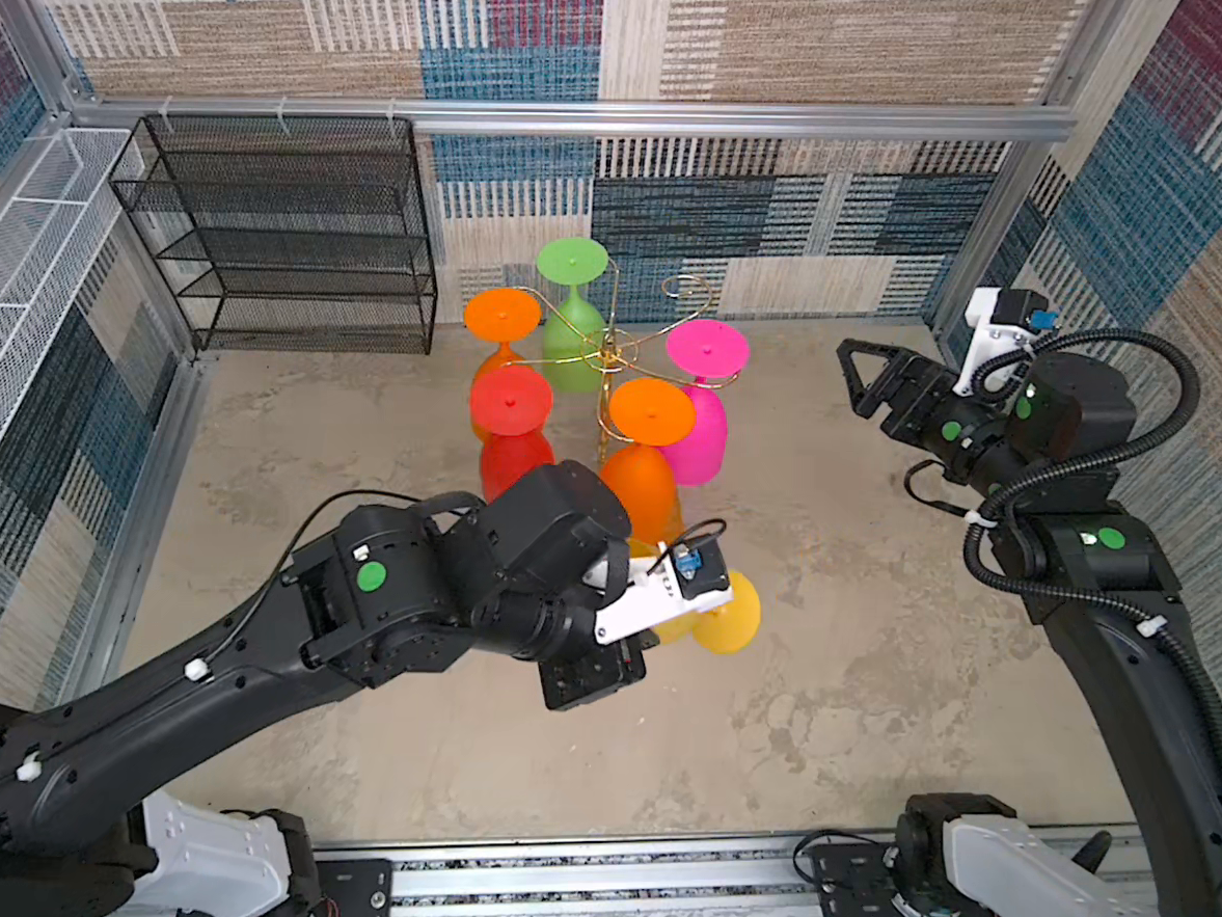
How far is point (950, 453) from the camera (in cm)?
61.6
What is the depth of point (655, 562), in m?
0.49
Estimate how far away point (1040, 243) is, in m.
1.03
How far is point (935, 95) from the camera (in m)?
0.99
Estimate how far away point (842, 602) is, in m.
0.95
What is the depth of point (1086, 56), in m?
0.92
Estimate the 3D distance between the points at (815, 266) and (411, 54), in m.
0.67
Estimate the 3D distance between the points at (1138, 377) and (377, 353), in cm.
97.4
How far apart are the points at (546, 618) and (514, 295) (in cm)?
40.7
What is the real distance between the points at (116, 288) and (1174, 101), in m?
1.28
